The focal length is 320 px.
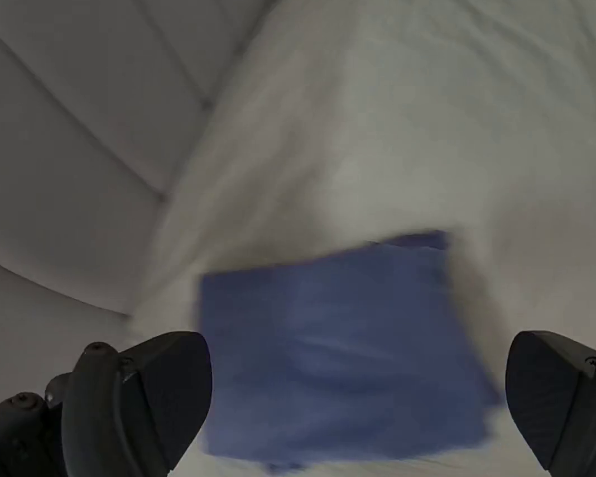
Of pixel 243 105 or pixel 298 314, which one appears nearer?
pixel 298 314

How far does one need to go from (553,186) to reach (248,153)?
36.5 centimetres

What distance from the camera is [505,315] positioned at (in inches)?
8.81

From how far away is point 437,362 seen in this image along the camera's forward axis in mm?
210

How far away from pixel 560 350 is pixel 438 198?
9.60 inches

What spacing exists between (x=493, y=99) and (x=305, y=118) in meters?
0.241

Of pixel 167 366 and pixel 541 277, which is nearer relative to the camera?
pixel 167 366

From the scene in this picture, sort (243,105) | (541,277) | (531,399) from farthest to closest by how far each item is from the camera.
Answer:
1. (243,105)
2. (541,277)
3. (531,399)

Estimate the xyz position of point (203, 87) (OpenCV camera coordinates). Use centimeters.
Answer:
(-15.3, -22.4, 44.3)

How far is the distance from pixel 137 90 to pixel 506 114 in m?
0.442

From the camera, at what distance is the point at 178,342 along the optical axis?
9.1cm

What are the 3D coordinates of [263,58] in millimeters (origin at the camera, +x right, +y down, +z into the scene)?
(-72, -314, 502)

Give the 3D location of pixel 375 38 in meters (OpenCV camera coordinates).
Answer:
(0.111, -0.310, 0.417)

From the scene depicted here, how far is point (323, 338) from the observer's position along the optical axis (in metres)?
0.249

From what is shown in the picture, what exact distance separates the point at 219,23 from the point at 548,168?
527 mm

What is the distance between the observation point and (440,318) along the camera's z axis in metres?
0.222

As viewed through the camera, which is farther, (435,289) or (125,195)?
(125,195)

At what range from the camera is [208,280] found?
32.1cm

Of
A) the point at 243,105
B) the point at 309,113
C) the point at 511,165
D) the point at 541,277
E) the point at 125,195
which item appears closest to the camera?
the point at 541,277

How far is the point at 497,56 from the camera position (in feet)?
1.040

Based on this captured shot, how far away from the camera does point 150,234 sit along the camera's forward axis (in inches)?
15.79

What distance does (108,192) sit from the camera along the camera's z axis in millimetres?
329

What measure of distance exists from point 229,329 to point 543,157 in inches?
14.04
